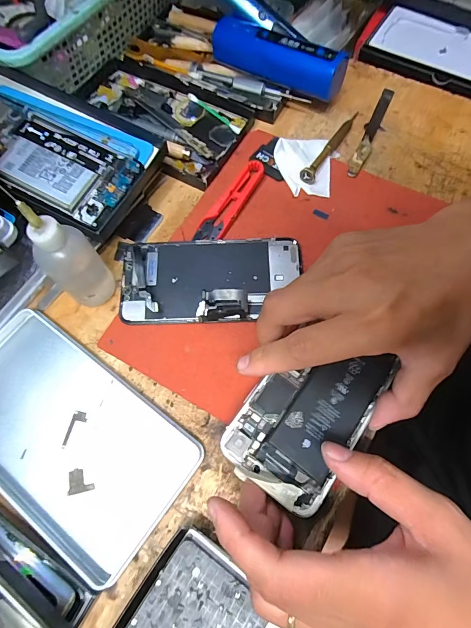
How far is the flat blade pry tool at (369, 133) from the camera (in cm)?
33.9
